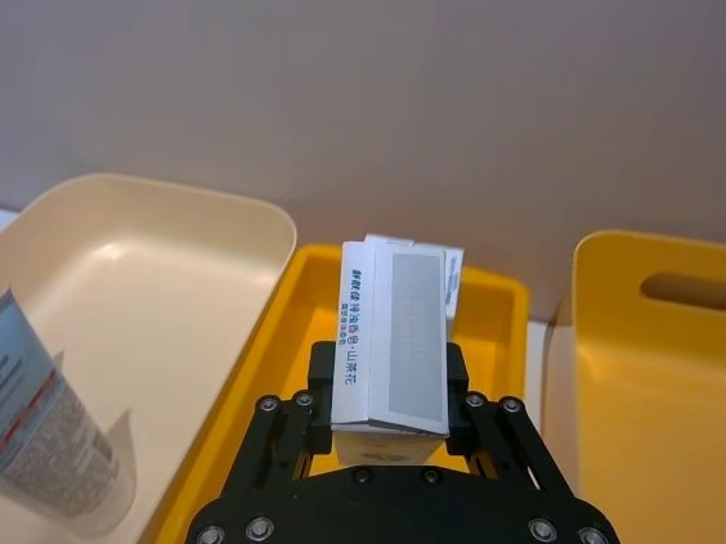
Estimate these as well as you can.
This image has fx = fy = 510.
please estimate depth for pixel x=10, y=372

~24.2 centimetres.

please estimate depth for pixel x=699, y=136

~29.4 centimetres.

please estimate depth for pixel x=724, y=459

~35.8 centimetres.

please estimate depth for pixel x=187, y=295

~46.4 centimetres.

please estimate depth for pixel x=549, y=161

~33.2 centimetres.

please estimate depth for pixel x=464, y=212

~38.3 centimetres.

